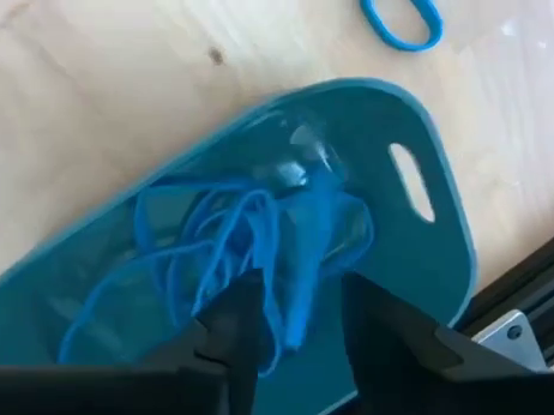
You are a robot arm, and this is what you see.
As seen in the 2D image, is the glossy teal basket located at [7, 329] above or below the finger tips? below
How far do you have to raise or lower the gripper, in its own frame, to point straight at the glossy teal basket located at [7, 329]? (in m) 0.023 m down
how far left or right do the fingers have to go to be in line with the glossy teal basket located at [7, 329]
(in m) 0.097 m left
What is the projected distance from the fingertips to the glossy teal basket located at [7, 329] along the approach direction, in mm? 10 mm
